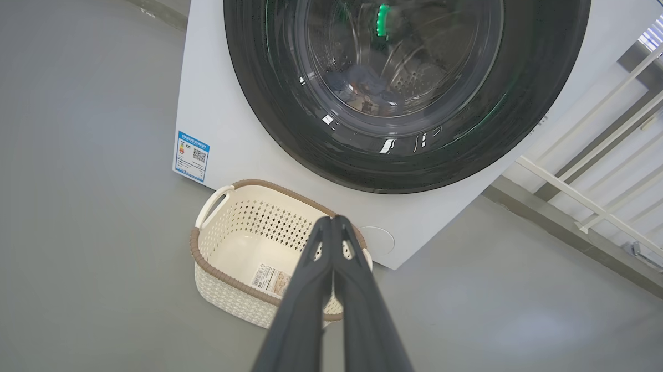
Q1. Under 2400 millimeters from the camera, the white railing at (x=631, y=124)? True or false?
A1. true

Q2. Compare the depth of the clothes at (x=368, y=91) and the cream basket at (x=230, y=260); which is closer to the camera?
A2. the clothes

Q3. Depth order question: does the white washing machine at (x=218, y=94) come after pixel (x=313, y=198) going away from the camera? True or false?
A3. false

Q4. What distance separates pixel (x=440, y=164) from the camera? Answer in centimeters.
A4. 42.6 centimeters

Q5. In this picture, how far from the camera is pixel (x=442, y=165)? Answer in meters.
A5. 0.427 meters

